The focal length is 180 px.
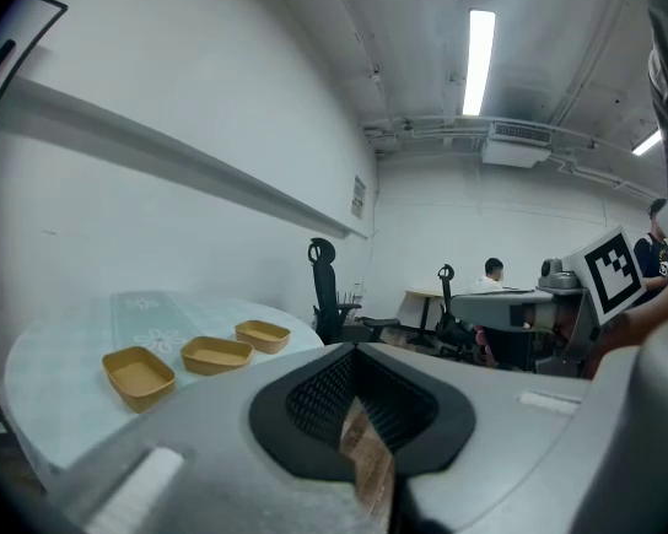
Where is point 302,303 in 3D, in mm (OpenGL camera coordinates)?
(-336, -394, -1972)

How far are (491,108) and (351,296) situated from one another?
3427 millimetres

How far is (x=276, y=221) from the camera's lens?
1528 mm

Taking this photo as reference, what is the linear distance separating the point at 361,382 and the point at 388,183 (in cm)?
350.1

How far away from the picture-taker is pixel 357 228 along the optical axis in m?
2.659

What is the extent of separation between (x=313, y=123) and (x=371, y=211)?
184.0cm

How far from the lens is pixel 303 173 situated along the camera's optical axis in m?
1.486

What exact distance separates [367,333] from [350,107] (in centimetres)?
274.4

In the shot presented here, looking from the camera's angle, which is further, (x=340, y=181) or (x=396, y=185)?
(x=396, y=185)

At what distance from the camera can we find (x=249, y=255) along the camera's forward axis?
133.4 centimetres

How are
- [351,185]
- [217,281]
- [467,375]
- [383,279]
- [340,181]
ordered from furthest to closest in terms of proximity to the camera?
[383,279], [351,185], [340,181], [217,281], [467,375]

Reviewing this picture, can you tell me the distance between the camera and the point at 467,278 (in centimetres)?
239.8

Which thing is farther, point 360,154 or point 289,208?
point 360,154

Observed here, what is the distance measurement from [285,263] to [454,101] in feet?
9.429

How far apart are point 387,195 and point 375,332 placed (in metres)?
2.674

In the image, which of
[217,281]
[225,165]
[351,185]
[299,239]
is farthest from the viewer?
[351,185]

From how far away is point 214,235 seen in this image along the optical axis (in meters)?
1.069

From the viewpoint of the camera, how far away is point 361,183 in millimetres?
2604

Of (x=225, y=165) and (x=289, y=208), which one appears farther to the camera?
(x=289, y=208)

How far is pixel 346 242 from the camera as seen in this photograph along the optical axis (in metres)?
2.650

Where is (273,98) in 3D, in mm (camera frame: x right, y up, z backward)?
(-474, 1194, -1015)

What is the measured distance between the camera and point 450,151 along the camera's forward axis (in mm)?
2469

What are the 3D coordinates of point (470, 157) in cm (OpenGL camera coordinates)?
(234.7, 189.2, -237.6)
